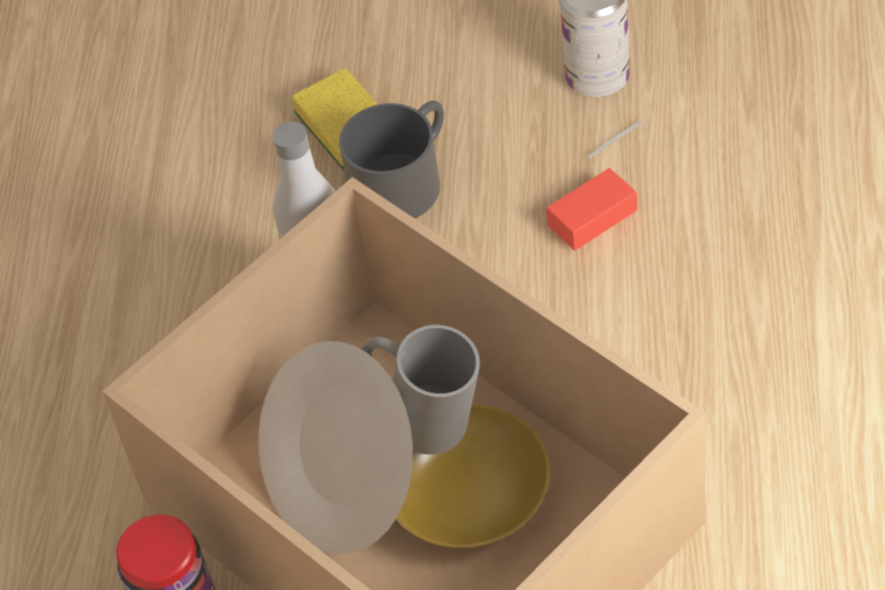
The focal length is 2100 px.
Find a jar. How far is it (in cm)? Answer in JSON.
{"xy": [161, 556], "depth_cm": 169.6}
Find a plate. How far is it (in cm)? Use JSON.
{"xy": [336, 447], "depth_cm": 182.9}
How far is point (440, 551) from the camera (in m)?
1.82
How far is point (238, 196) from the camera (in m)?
2.10
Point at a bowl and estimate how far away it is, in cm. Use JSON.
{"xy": [477, 483], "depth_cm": 185.7}
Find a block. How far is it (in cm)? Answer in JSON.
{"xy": [592, 208], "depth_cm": 200.8}
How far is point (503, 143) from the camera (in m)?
2.11
